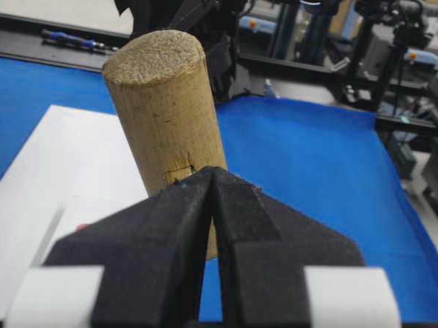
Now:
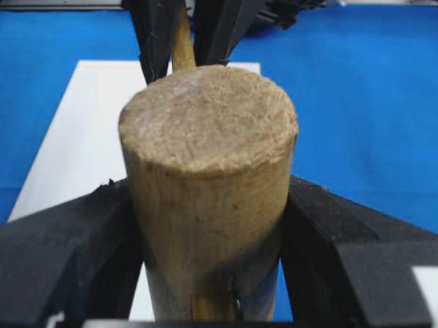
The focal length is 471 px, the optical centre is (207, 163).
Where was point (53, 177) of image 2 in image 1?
[15, 191]
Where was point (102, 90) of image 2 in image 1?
[68, 130]
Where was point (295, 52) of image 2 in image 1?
[236, 127]
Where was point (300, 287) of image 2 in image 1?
on the gripper
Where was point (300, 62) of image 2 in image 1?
[239, 135]
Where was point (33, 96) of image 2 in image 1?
[5, 126]
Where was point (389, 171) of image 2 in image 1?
hidden
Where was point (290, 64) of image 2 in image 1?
[230, 135]
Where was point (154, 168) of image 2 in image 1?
moved
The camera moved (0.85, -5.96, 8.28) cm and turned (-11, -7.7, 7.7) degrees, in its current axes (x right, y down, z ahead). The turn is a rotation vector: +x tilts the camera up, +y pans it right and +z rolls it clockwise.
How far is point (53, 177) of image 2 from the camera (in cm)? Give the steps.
In image 1: (15, 191)
Lens distortion: small
Corrected for the turn = (15, 191) rotated by (11, 7.7, -7.7) degrees = (84, 121)
Parallax in y = 121 − 177 = -56 px
Pixels from centre = 121 − 163 = -42 px
Depth = (focal length × move down − pixels from centre × move ahead) ÷ parallax = (471 × (-5.96) − (-42) × 8.28) ÷ (-56) = (-2807.16 − (-347.76)) ÷ (-56) = -2459.4 ÷ (-56) = 43.9 cm
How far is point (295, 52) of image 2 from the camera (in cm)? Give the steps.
In image 1: (236, 127)
Lens distortion: small
Corrected for the turn = (236, 127) rotated by (11, 7.7, -7.7) degrees = (291, 24)
Parallax in y = 24 − 52 = -28 px
Pixels from centre = 24 − 163 = -139 px
Depth = (focal length × move down − pixels from centre × move ahead) ÷ parallax = (471 × (-5.96) − (-139) × 8.28) ÷ (-28) = (-2807.16 − (-1150.92)) ÷ (-28) = -1656.24 ÷ (-28) = 59.2 cm
